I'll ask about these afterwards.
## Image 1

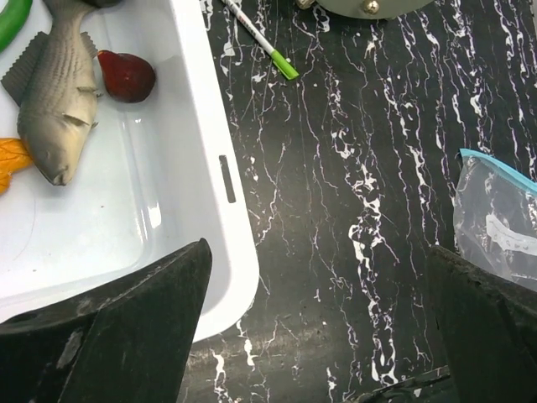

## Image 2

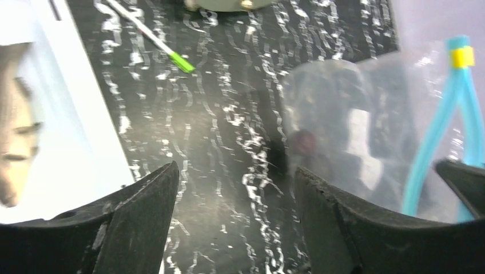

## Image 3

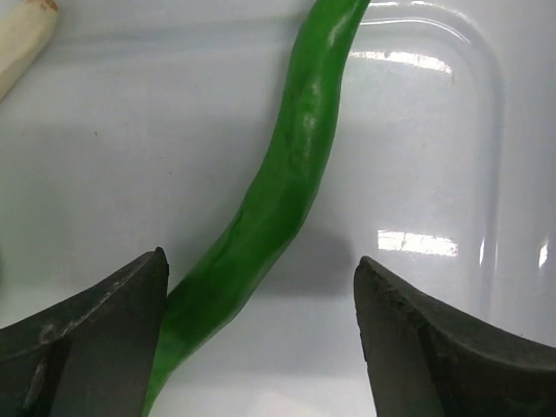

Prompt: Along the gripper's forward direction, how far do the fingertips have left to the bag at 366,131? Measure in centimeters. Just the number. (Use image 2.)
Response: 9.7

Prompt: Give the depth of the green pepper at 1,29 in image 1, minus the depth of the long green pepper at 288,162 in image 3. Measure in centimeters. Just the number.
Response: 20.0

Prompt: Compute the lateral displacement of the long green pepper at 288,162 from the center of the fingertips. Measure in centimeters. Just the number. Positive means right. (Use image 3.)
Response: 0.9

